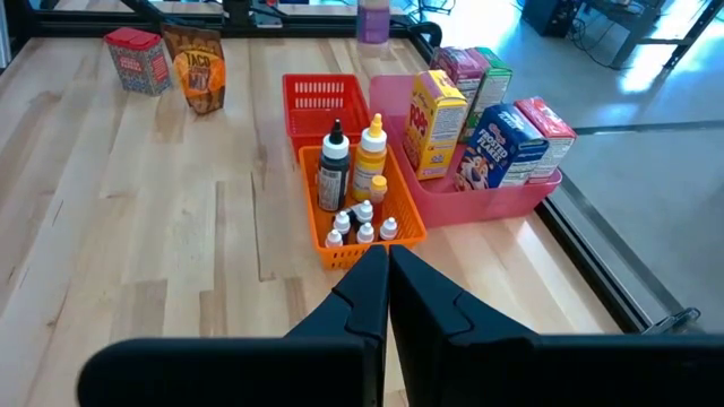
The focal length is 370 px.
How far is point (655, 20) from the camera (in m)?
2.844
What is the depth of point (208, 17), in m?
0.736
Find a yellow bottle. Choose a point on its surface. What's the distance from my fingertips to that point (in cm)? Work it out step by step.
Where the fingertips would meet: pixel (394, 264), depth ≈ 10.9 cm
Yellow bottle: pixel (370, 157), depth ≈ 40.4 cm
Ahead = object depth − fingertip depth = 40.4 − 10.9 = 29.5 cm
Right of the fingertips ≈ 0.2 cm
Down from the fingertips ≈ -6.7 cm
Total distance = √(ahead² + right² + down²) = √(29.5² + 0.2² + (-6.7)²) = 30.3 cm
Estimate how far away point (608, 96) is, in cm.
256.7
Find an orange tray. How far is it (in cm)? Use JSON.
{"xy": [341, 258], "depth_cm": 37.2}
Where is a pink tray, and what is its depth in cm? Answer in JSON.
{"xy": [448, 207], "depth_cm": 42.2}
